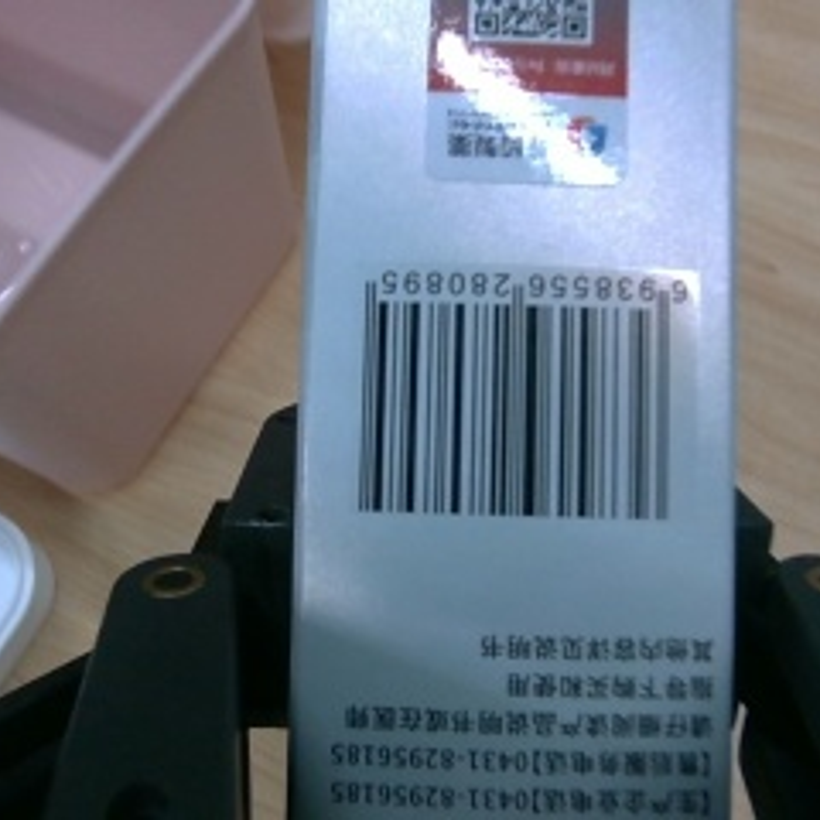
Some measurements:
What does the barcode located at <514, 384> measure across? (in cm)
I'd say 2.8 cm.
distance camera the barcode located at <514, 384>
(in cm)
I'd estimate 6.9 cm.
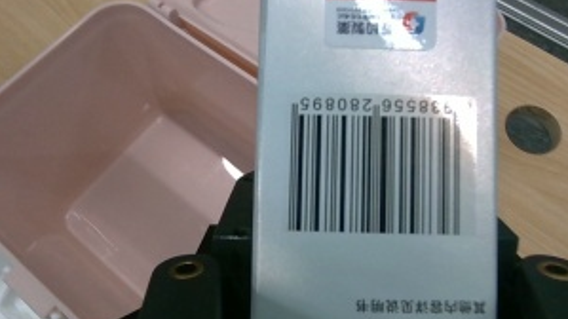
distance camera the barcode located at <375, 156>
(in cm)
I'd estimate 6.9 cm.
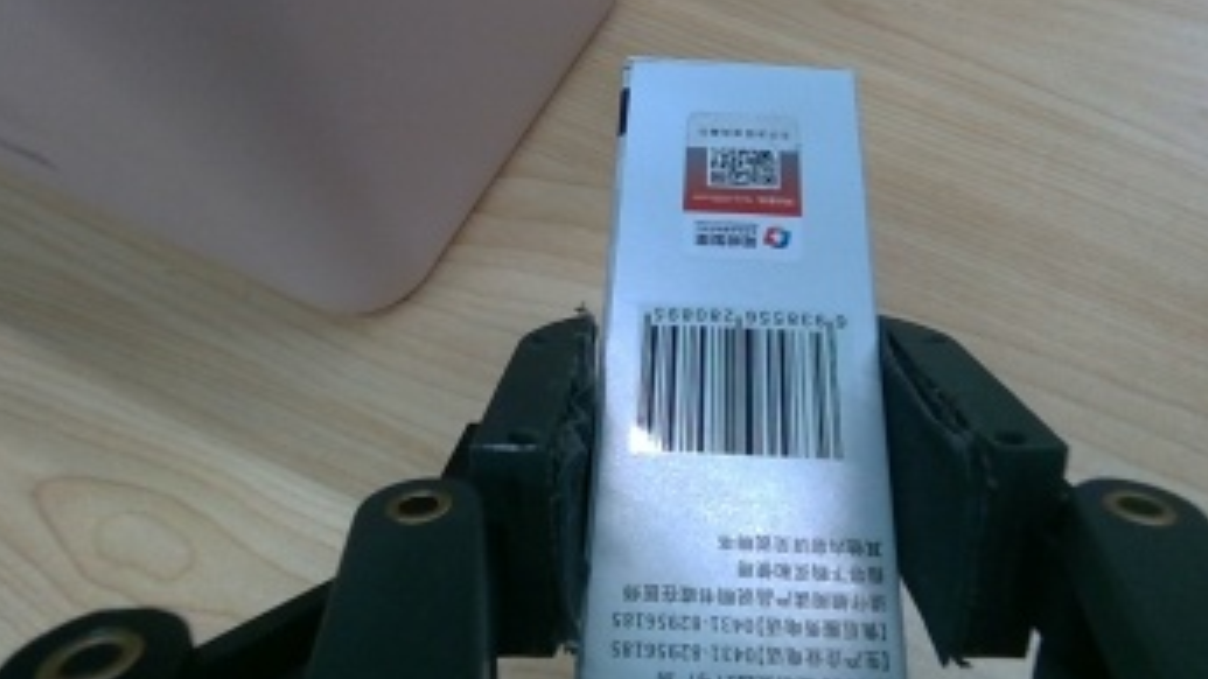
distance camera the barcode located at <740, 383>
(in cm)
I'd estimate 9.0 cm.
